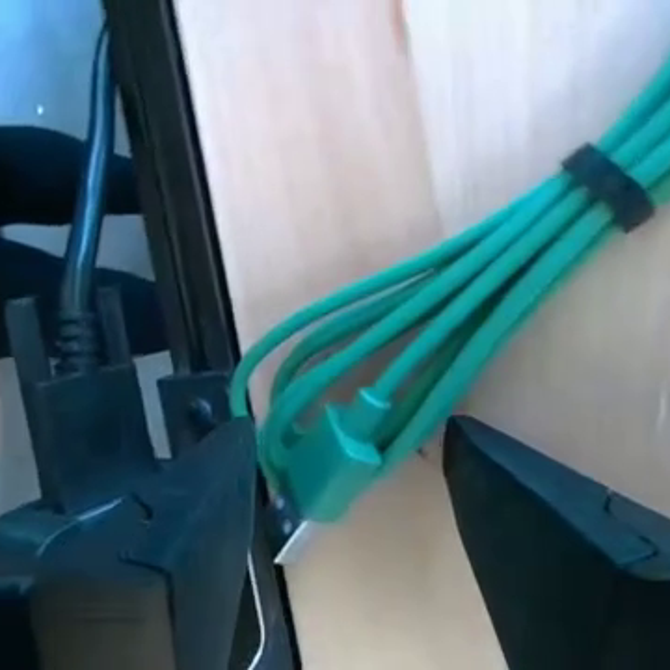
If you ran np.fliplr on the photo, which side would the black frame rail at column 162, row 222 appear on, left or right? Right
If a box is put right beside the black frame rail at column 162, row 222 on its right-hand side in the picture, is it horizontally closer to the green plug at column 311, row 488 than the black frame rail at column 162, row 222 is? Yes
